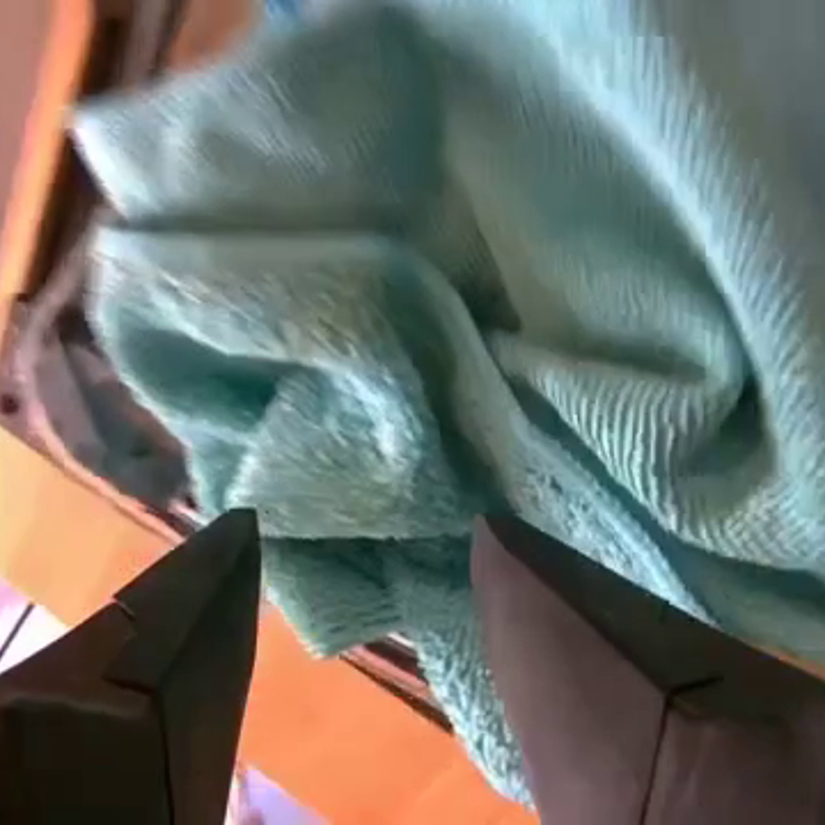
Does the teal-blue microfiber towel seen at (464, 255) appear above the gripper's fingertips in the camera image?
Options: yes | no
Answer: yes
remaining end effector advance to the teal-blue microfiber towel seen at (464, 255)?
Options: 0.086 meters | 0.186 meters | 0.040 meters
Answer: 0.086 meters
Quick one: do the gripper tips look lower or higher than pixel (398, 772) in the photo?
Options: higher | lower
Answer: higher
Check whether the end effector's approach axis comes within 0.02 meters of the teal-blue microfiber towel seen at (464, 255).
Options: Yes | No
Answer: No
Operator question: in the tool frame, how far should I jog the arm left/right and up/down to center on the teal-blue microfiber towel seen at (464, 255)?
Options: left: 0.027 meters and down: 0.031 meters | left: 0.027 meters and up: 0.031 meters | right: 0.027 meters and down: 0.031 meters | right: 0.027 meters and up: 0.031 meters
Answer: right: 0.027 meters and up: 0.031 meters
